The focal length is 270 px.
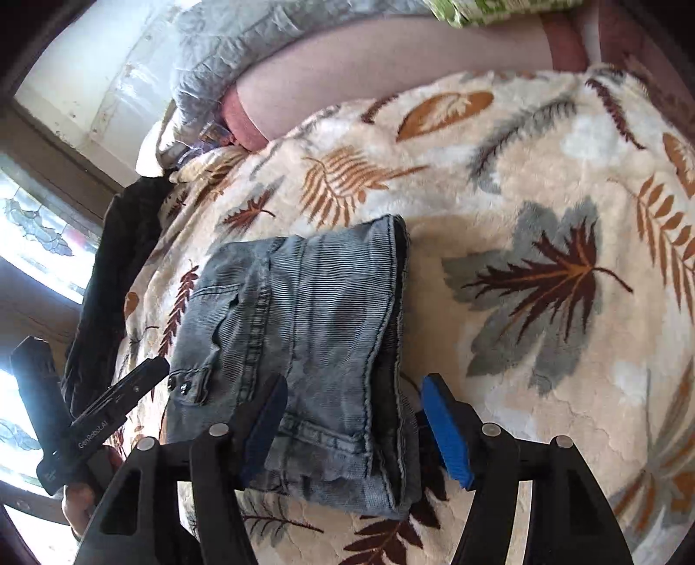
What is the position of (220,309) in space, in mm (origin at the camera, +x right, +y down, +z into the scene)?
(-110, 2, 204)

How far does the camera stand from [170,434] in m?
0.166

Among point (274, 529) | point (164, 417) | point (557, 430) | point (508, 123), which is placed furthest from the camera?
point (164, 417)

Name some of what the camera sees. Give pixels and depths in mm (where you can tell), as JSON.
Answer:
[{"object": "window", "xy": [35, 244]}, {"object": "pants", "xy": [304, 339], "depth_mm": 163}]

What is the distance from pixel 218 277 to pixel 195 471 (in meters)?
0.211

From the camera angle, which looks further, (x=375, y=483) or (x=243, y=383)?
(x=243, y=383)

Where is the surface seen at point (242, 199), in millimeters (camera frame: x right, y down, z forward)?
(-179, -175, 384)

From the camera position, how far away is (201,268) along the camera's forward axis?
34.7 centimetres

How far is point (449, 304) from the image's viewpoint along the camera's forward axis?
169 millimetres

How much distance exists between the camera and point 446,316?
167 mm

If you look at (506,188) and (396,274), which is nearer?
(396,274)

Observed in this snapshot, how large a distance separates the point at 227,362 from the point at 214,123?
0.602 metres

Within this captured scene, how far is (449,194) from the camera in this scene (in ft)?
0.638

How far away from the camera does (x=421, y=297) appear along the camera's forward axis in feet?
0.583

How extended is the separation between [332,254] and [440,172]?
135 mm

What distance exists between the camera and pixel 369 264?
15.6 centimetres

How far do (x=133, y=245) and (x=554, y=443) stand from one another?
777mm

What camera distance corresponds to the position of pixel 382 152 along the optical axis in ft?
0.851
